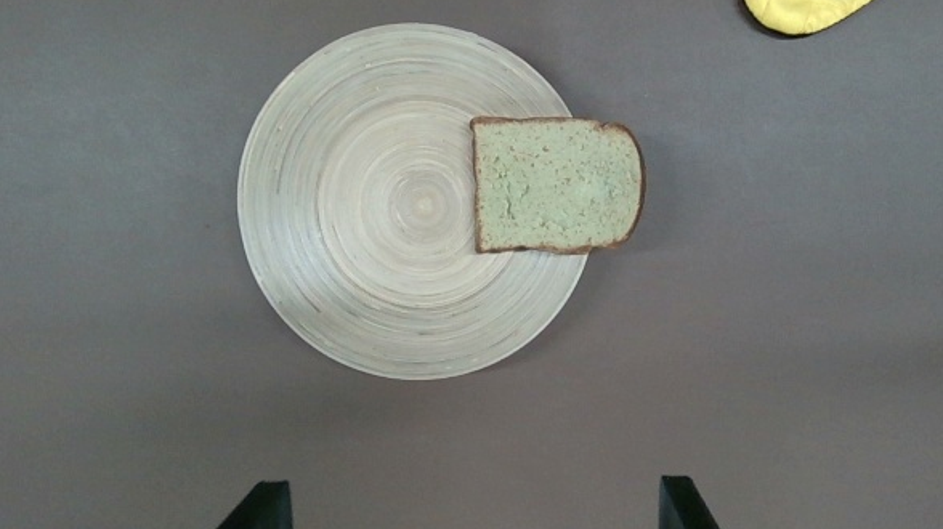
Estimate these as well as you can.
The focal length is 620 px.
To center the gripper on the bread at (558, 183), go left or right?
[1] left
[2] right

2

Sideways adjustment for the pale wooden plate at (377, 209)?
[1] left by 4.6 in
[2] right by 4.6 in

1

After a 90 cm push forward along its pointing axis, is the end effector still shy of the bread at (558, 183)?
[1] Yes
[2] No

2

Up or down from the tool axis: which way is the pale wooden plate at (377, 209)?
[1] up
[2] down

1

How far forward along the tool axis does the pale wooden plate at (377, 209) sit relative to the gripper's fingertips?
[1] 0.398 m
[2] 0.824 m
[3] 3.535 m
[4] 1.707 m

1

